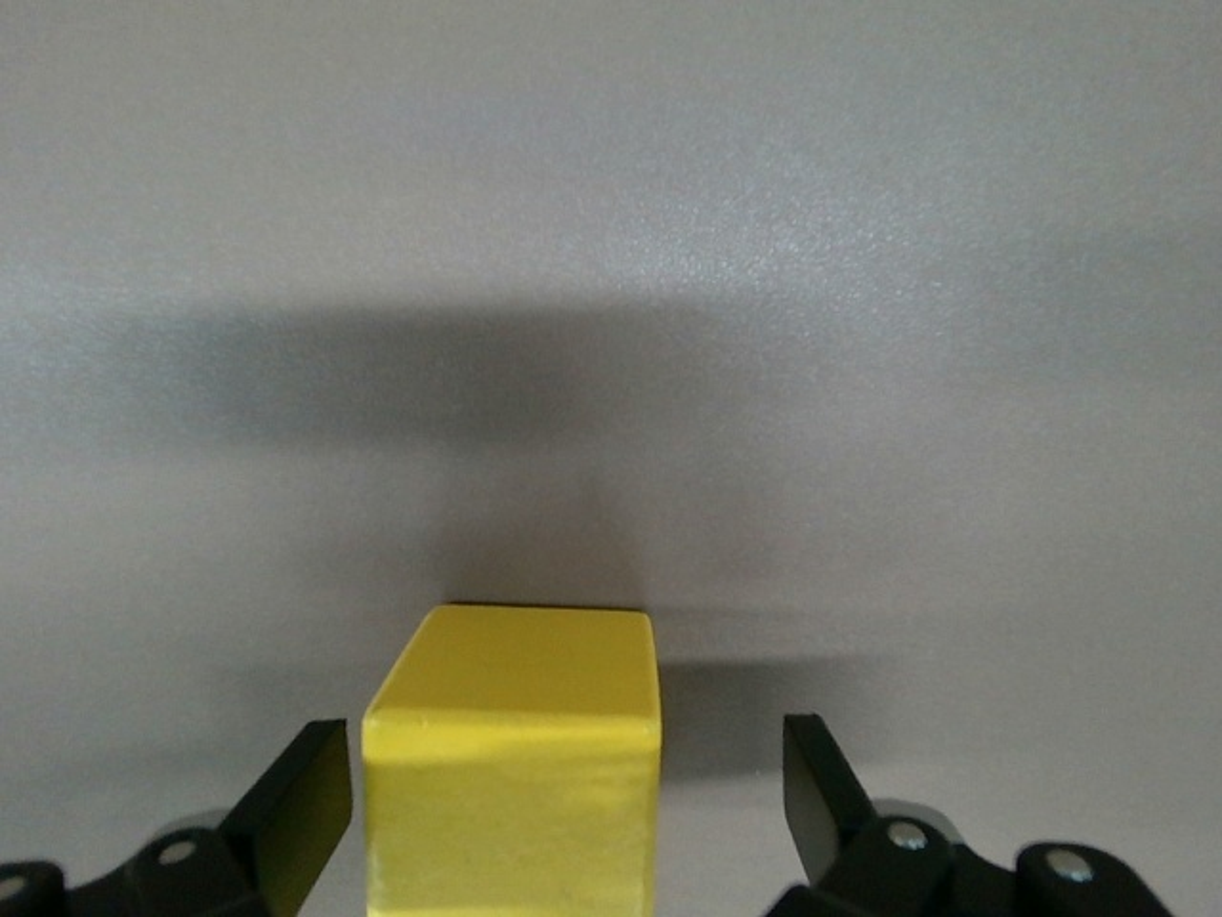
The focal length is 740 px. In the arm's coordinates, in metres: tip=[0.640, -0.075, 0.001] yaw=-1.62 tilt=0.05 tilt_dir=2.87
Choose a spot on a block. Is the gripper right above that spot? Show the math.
Block: at (512, 765)
Spot straight below the gripper: (567, 730)
Gap right in the image ≈ -0.006 m
Gap up in the image ≈ 0.017 m, after correcting for the viewing angle (in raw pixels, the point is below the landing spot)
Image right, in the arm's axes = (cos(yaw), sin(yaw)) = (cos(-1.62), sin(-1.62)) = (-0.049, -0.999)
Image up, in the arm's axes = (-sin(yaw), cos(yaw)) = (0.999, -0.049)
Move = gap right * image right + gap up * image up = -0.006 * (-0.049, -0.999) + 0.017 * (0.999, -0.049) = (0.017, 0.005) m
Target = tip + move = (0.640, -0.075) + (0.017, 0.005) = (0.657, -0.070) m
Length of the move = sqrt(0.017^2 + 0.005^2) = 0.018 m
Lined up (within 0.02 m)? 0.018 < 0.02, so yes
